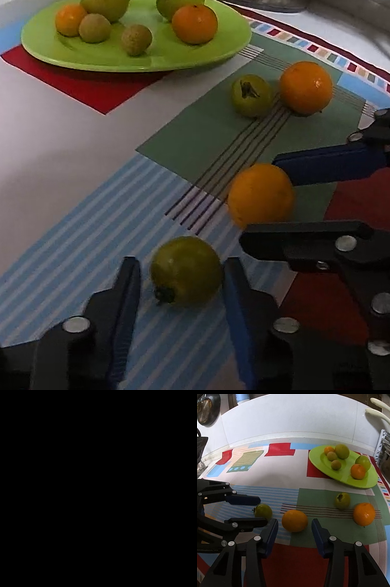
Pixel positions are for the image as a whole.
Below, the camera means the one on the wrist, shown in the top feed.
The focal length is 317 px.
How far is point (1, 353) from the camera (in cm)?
6.3
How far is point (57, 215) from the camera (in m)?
0.15
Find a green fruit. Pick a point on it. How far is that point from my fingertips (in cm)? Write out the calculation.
Where the fingertips would meet: pixel (180, 267), depth ≈ 13.1 cm
Green fruit: pixel (186, 271), depth ≈ 11.3 cm
Forward = object depth - fingertip depth = 11.3 - 13.1 = -1.8 cm
Right of the fingertips ≈ 0.2 cm
Down from the fingertips ≈ -0.3 cm
Straight-line distance = √(forward² + right² + down²) = √((-1.8)² + 0.2² + (-0.3)²) = 1.8 cm
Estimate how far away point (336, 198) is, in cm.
17.2
